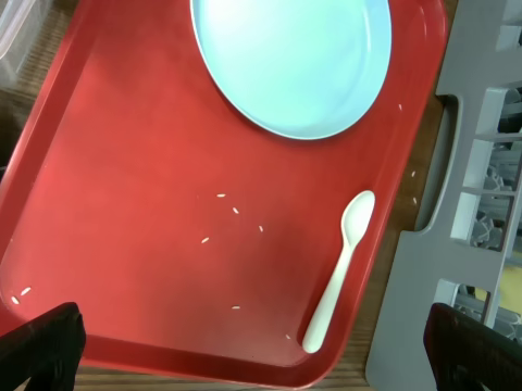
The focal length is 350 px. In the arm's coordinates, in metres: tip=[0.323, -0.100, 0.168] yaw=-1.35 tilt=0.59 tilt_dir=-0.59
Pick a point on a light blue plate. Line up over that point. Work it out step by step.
Light blue plate: pixel (296, 52)
Where the gripper would land: (147, 228)
Error right in the picture ≈ 0.120 m
Error up in the picture ≈ 0.143 m
Picture right, in the arm's axes = (cos(yaw), sin(yaw)) = (cos(-1.35), sin(-1.35)) = (0.219, -0.976)
Picture up, in the arm's axes = (-sin(yaw), cos(yaw)) = (0.976, 0.219)
Move = error right * picture right + error up * picture up = 0.120 * (0.219, -0.976) + 0.143 * (0.976, 0.219) = (0.166, -0.086) m
Goal = tip + move = (0.323, -0.100) + (0.166, -0.086) = (0.489, -0.186) m
Distance to move = sqrt(0.166^2 + (-0.086)^2) = 0.187 m
Lined up before moving (within 0.02 m)? 0.187 >= 0.02, so no
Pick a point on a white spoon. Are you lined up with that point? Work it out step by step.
White spoon: pixel (359, 210)
Where the gripper would land: (147, 228)
Error right in the picture ≈ 0.190 m
Error up in the picture ≈ 0.008 m
Picture right, in the arm's axes = (cos(yaw), sin(yaw)) = (cos(-1.35), sin(-1.35)) = (0.219, -0.976)
Picture up, in the arm's axes = (-sin(yaw), cos(yaw)) = (0.976, 0.219)
Move = error right * picture right + error up * picture up = 0.190 * (0.219, -0.976) + 0.008 * (0.976, 0.219) = (0.049, -0.184) m
Goal = tip + move = (0.323, -0.100) + (0.049, -0.184) = (0.372, -0.284) m
Distance to move = sqrt(0.049^2 + (-0.184)^2) = 0.190 m
Lined up (within 0.02 m)? 0.190 >= 0.02, so no
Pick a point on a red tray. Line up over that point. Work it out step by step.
Red tray: pixel (139, 146)
Where the gripper would land: (147, 228)
Error right in the picture ≈ -0.006 m
Error up in the picture ≈ 0.059 m
Picture right, in the arm's axes = (cos(yaw), sin(yaw)) = (cos(-1.35), sin(-1.35)) = (0.219, -0.976)
Picture up, in the arm's axes = (-sin(yaw), cos(yaw)) = (0.976, 0.219)
Move = error right * picture right + error up * picture up = -0.006 * (0.219, -0.976) + 0.059 * (0.976, 0.219) = (0.056, 0.019) m
Goal = tip + move = (0.323, -0.100) + (0.056, 0.019) = (0.379, -0.081) m
Distance to move = sqrt(0.056^2 + 0.019^2) = 0.059 m
Lined up before moving (within 0.02 m)? 0.059 >= 0.02, so no
